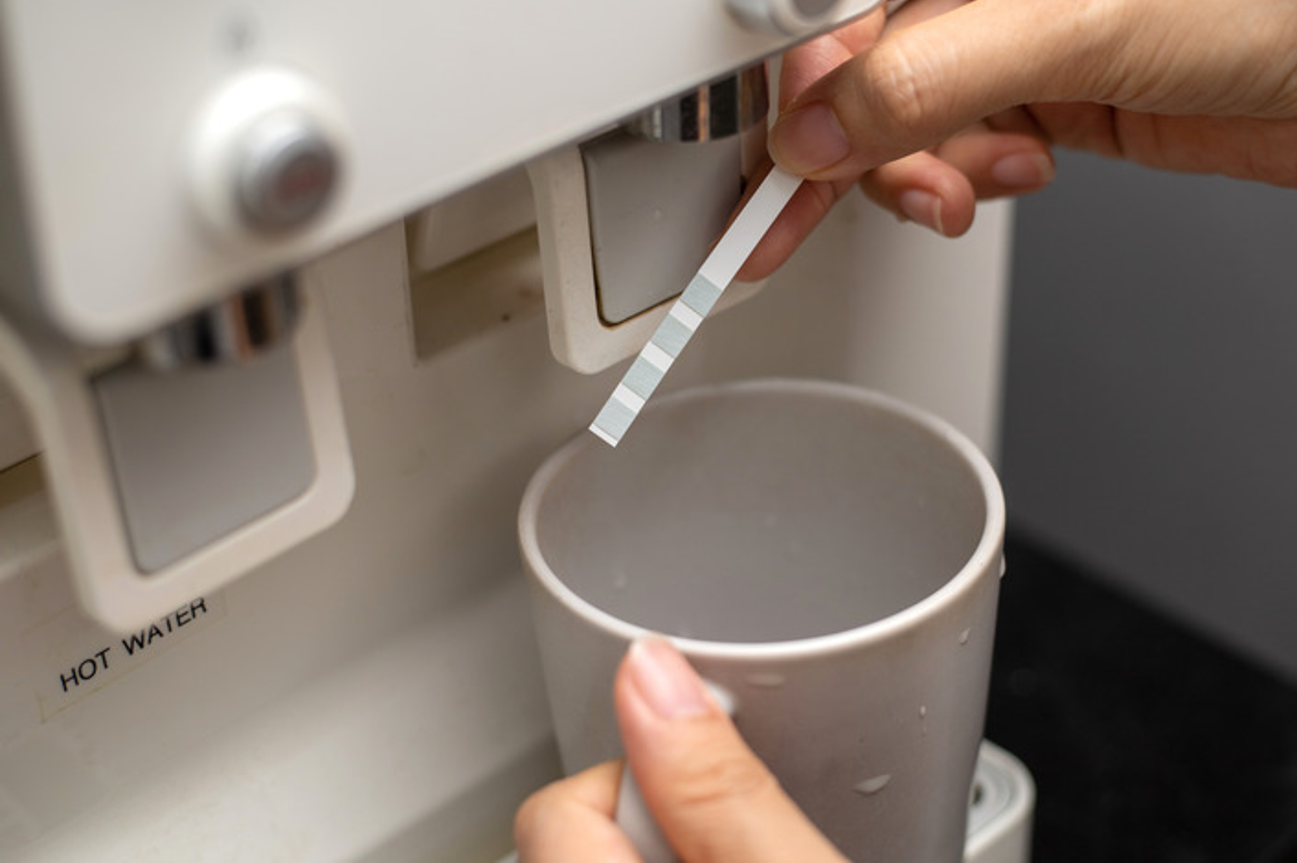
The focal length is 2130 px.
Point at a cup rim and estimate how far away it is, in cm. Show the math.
Location: (801, 643)
Opposite edges: (522, 555), (1003, 518)
Apparent span = √((1003 - 522)² + (555 - 518)²) = 482 px
Physical span ≈ 10.2 cm
Distance from the camera = focal length · physical span / apparent span = 2130 · 10.2 / 482 = 45.1 cm
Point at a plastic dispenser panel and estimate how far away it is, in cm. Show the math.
Location: (203, 450)
Opposite edges: (120, 502), (298, 390)
Apparent span = √((298 - 120)² + (502 - 390)²) = 210 px
Physical span ≈ 3.8 cm
Distance from the camera = focal length · physical span / apparent span = 2130 · 3.8 / 210 = 38.5 cm
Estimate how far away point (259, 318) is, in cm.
36.2
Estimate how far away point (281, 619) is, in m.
0.476
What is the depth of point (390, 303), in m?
0.465
